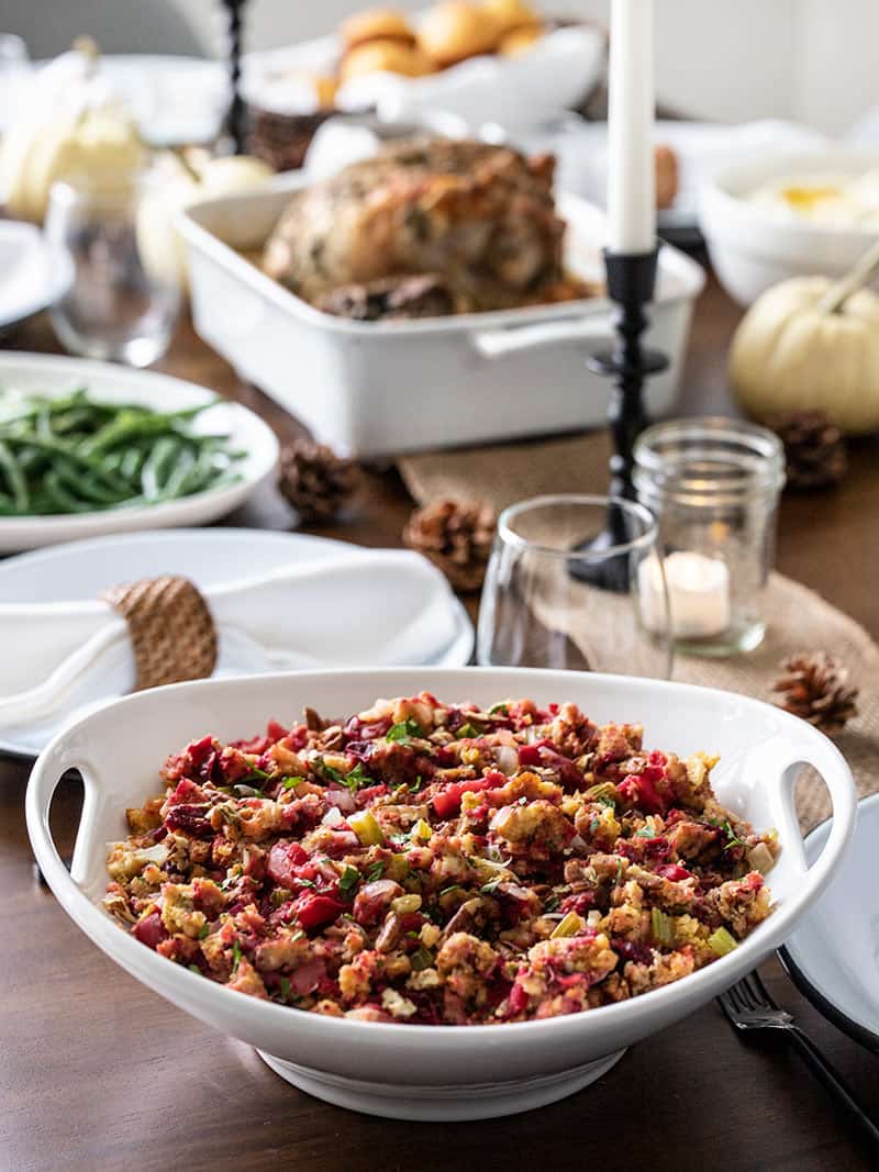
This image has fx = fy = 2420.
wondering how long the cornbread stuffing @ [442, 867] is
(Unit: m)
0.28
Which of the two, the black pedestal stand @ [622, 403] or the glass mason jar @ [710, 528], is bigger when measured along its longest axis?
black pedestal stand
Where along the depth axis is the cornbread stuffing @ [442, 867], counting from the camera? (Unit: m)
1.01
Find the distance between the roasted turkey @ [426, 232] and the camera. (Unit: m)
1.65
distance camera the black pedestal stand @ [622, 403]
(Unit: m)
1.42
